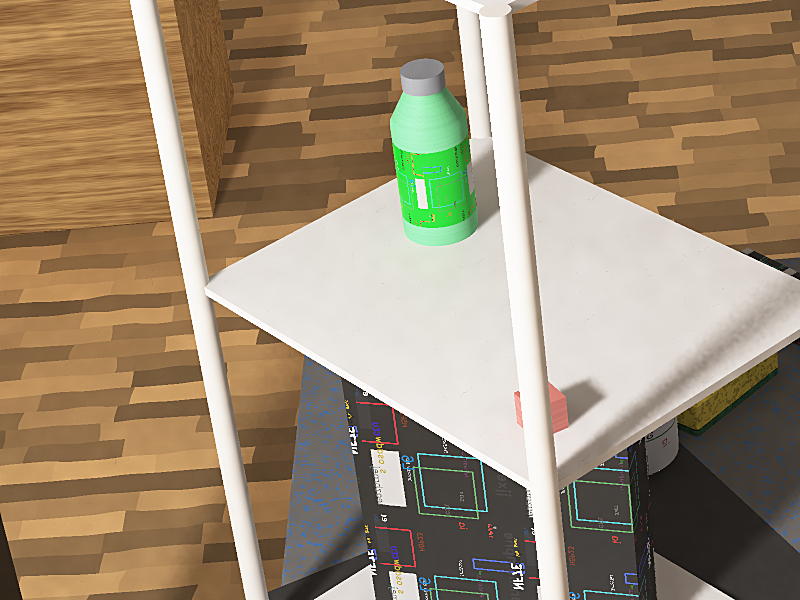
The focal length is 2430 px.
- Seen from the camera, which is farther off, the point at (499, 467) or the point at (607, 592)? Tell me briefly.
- It's the point at (607, 592).
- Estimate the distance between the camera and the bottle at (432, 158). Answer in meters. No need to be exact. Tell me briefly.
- Depth: 1.7 m.
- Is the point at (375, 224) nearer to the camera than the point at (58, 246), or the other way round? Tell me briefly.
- The closer one is the point at (375, 224).
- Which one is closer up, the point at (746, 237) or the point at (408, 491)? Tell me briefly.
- That would be the point at (408, 491).
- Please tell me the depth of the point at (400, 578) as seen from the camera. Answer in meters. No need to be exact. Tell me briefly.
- Roughly 1.8 m from the viewpoint.
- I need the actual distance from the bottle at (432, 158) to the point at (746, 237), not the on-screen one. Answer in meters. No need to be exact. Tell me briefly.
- They're about 1.9 m apart.
